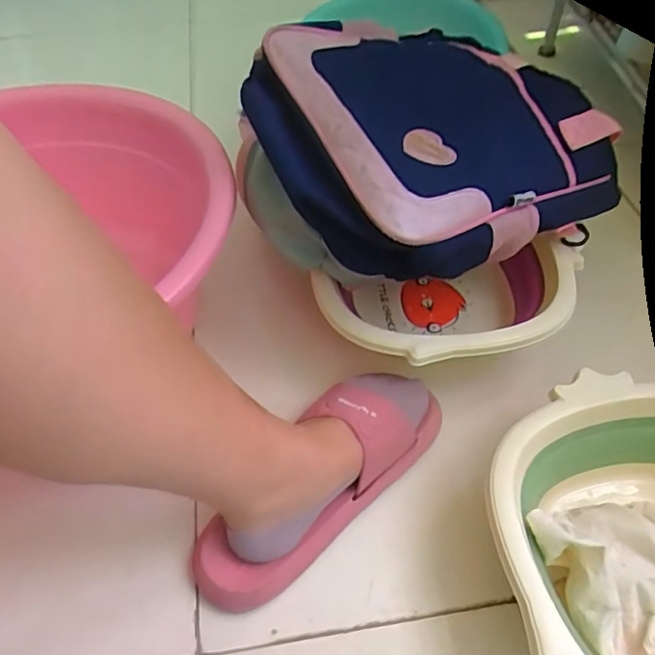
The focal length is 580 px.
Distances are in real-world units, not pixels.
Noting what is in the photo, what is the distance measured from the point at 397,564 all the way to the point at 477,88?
450 millimetres

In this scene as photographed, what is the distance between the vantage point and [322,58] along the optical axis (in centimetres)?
53.6

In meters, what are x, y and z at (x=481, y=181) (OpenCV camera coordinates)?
(0.132, -0.124, 0.498)

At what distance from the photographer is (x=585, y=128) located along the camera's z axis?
0.564 m

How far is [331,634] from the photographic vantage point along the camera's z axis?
1.544 ft

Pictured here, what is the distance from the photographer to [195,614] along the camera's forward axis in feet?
1.584

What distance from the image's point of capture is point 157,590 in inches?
19.43

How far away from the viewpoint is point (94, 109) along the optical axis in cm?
67.2

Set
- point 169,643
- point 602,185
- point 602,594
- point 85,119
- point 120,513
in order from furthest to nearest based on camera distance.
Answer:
point 85,119 > point 602,185 > point 120,513 > point 169,643 > point 602,594

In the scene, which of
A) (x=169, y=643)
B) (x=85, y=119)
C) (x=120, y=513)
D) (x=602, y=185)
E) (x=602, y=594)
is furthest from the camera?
(x=85, y=119)

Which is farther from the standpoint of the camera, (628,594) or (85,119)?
(85,119)

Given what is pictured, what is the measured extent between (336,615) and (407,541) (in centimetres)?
8.8

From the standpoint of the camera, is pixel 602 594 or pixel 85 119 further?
pixel 85 119

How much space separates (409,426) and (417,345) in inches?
3.08

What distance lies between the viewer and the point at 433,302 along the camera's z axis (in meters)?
0.675

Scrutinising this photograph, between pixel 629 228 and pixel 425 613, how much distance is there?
486 mm

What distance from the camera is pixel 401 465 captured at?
1.781ft

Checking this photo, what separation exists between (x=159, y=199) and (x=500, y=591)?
1.792 ft

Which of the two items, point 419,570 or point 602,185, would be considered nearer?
point 419,570

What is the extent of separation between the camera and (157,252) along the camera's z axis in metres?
0.713

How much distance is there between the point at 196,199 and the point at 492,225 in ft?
1.103

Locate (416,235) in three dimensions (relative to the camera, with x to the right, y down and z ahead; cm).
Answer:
(7.0, -7.3, 46.1)

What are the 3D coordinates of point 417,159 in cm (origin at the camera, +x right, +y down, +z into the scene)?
(7.8, -14.6, 50.6)
